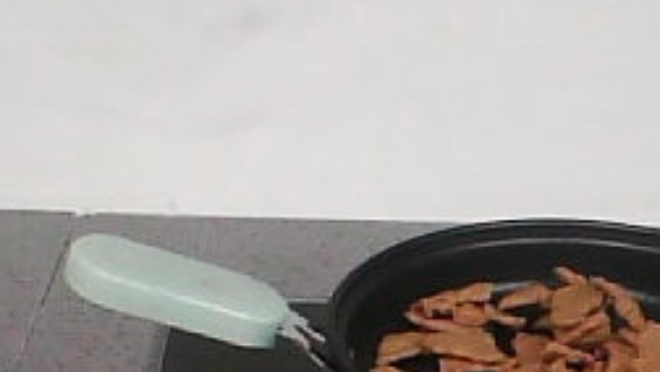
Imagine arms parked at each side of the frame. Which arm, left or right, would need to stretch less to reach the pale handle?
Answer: left
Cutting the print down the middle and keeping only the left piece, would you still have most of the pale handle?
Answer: yes
